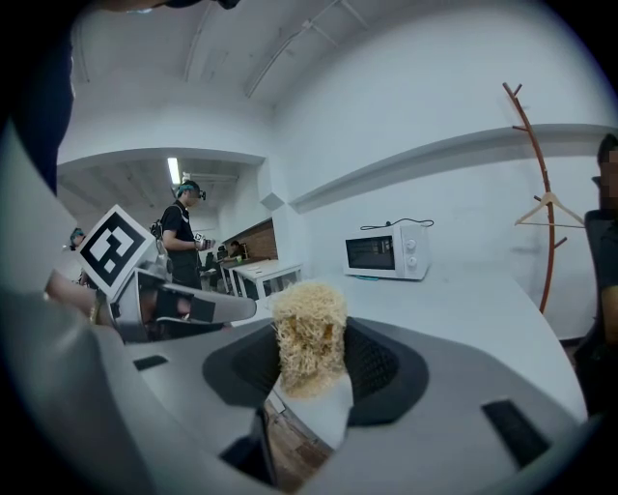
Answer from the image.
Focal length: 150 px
In terms of distance from the camera, does the spot at 297,142 exceed the spot at 329,364? True or false? Answer: true
In terms of distance from the camera, does the spot at 229,204 exceed the spot at 436,290? True or false? Answer: true
In terms of distance from the camera, does the spot at 266,241 exceed the spot at 251,153? True or false? Answer: true
Could you tell me how far apart the spot at 436,290 and the spot at 315,184 really are, in feet? Answer: approx. 4.3 ft
